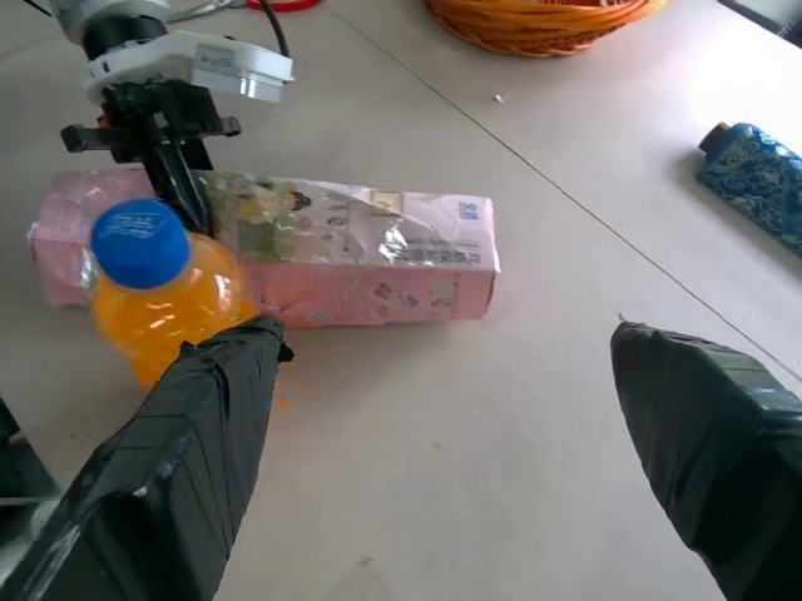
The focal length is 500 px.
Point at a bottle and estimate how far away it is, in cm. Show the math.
Location: (171, 287)
Edges: (96, 321), (213, 241)
Apparent span = √((213 - 96)² + (321 - 241)²) = 142 px
Physical span ≈ 5.8 cm
Distance from the camera = focal length · physical span / apparent span = 500 · 5.8 / 142 = 20.4 cm
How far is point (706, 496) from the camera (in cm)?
7.1
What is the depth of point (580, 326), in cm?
33.8
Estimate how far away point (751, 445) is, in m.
0.063
